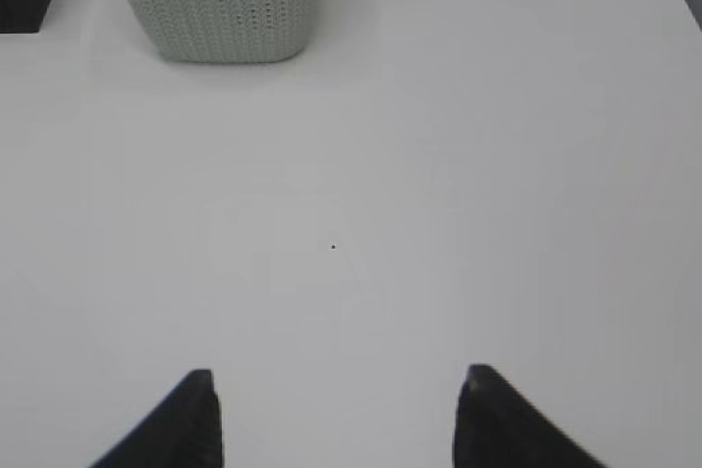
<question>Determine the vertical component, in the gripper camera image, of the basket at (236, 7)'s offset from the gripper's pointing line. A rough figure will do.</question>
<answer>Up by 0.03 metres</answer>
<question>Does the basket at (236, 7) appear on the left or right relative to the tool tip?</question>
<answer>Left</answer>
